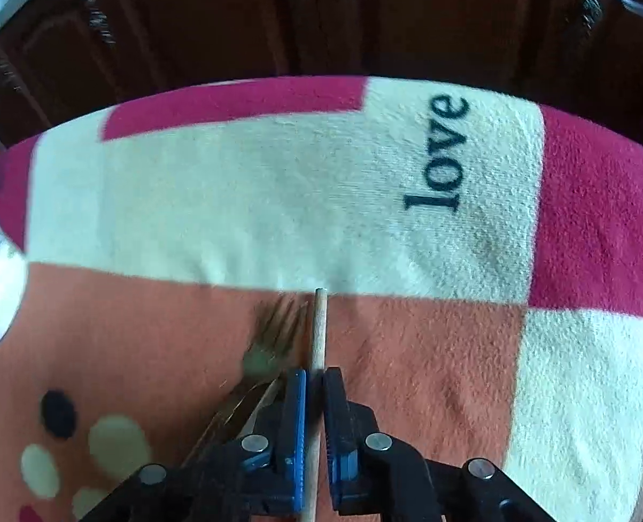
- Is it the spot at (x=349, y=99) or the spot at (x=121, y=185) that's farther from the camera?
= spot at (x=121, y=185)
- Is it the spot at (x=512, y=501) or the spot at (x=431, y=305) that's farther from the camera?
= spot at (x=431, y=305)
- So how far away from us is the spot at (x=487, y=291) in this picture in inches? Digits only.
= 5.0
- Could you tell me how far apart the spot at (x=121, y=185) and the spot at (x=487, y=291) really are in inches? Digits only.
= 7.9
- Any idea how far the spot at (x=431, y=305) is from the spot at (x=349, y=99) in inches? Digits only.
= 3.8
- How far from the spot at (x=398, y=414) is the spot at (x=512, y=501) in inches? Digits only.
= 2.7
